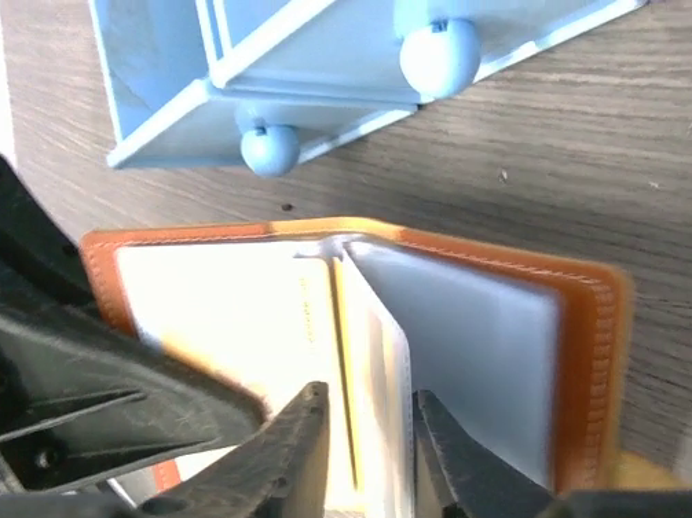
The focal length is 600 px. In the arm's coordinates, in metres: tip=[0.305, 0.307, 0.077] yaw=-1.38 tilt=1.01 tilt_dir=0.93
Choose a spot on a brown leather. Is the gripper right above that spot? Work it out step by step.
Brown leather: at (592, 285)
Where the gripper would land: (372, 397)
Gap right in the image ≈ 0.050 m
Gap up in the image ≈ 0.032 m
Image right, in the arm's axes = (cos(yaw), sin(yaw)) = (cos(-1.38), sin(-1.38)) = (0.190, -0.982)
Image up, in the arm's axes = (-sin(yaw), cos(yaw)) = (0.982, 0.190)
Move = gap right × image right + gap up × image up = 0.050 × (0.190, -0.982) + 0.032 × (0.982, 0.190) = (0.041, -0.043) m
Target = tip + move = (0.305, 0.307) + (0.041, -0.043) = (0.346, 0.264) m
Distance to move = √(0.041² + (-0.043)²) = 0.059 m
Lined up (within 0.02 m)? 0.059 ≥ 0.02, so no
